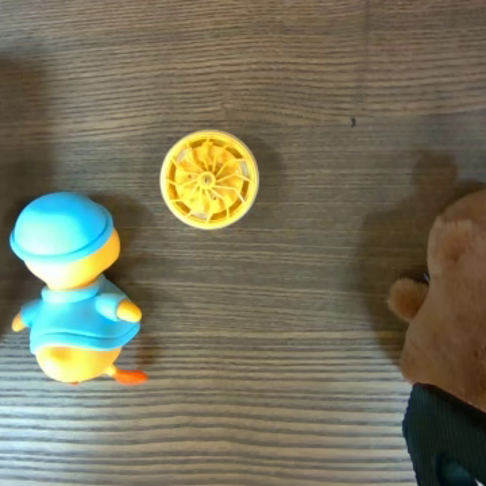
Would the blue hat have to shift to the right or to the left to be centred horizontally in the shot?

Right.

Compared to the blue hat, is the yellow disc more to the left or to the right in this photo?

Right.

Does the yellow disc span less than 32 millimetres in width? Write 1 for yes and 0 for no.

0

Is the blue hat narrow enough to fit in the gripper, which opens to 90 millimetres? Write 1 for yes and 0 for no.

1

